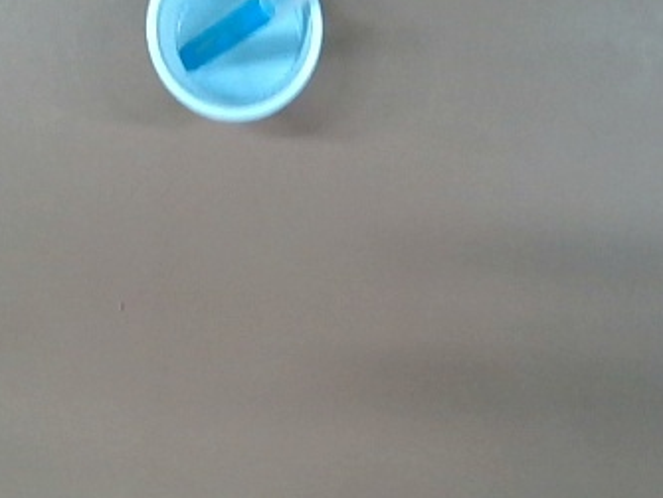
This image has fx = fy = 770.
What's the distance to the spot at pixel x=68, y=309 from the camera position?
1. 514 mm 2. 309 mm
1.
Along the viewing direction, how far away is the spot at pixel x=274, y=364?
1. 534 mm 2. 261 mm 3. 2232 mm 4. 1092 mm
1.
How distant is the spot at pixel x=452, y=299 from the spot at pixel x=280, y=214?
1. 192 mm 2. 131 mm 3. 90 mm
2.
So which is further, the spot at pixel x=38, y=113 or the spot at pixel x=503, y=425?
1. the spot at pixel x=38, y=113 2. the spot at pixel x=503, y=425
2.
